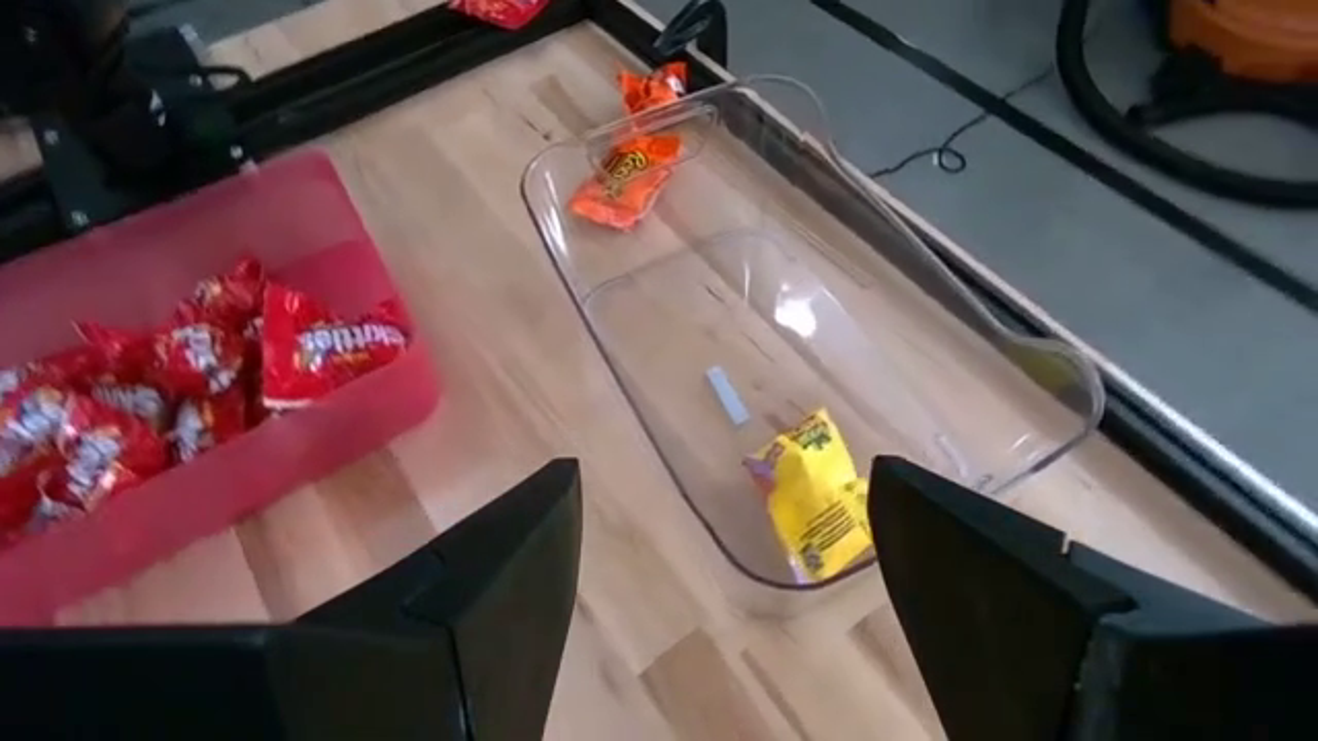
farthest of the shiny red candy packet @ column 322, row 348 and the yellow candy packet @ column 804, row 470: the shiny red candy packet
the yellow candy packet @ column 804, row 470 measured length: 0.071 meters
straight-line distance the yellow candy packet @ column 804, row 470 to the shiny red candy packet @ column 322, row 348: 0.275 meters
